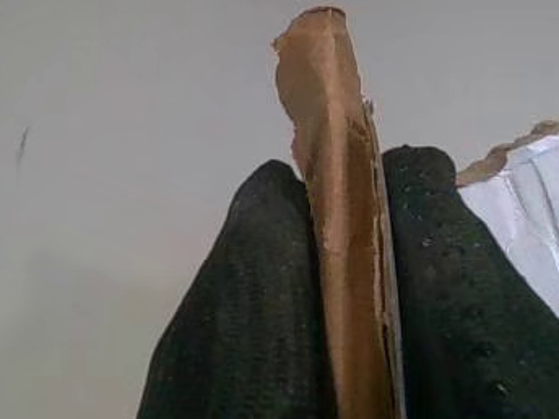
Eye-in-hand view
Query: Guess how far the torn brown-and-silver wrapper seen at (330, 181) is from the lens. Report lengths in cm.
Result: approximately 8.0cm
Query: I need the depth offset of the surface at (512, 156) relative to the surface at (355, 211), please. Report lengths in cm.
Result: approximately 5.4cm
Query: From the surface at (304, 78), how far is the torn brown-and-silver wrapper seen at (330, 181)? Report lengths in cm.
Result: approximately 2.0cm
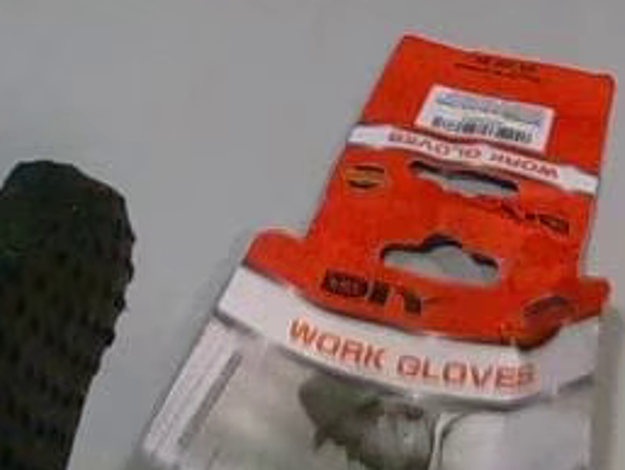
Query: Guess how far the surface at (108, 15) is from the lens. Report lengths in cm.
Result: approximately 23.4cm
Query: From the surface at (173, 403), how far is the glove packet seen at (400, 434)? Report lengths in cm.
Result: approximately 3.3cm
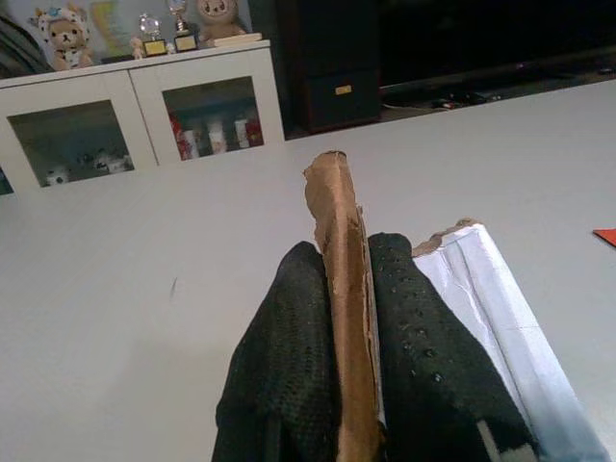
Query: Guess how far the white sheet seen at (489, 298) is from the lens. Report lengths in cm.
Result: approximately 10.3cm
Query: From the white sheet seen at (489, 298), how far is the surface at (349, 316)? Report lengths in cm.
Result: approximately 5.2cm
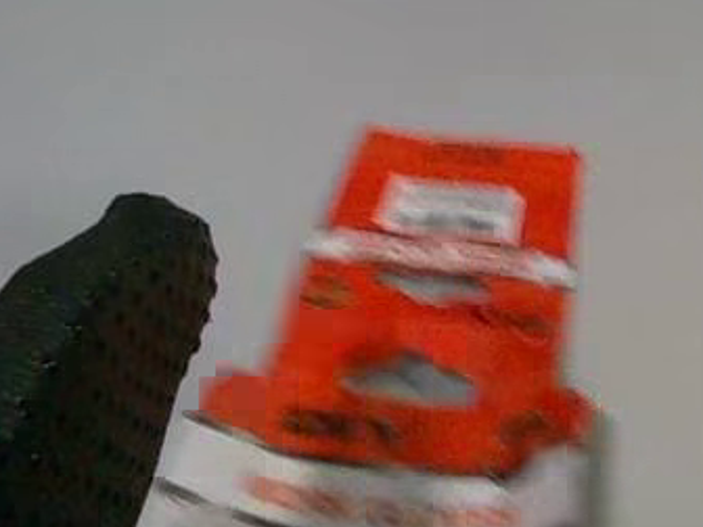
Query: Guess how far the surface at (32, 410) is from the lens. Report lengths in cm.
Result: approximately 6.5cm
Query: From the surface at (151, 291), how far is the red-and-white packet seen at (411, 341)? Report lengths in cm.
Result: approximately 6.8cm
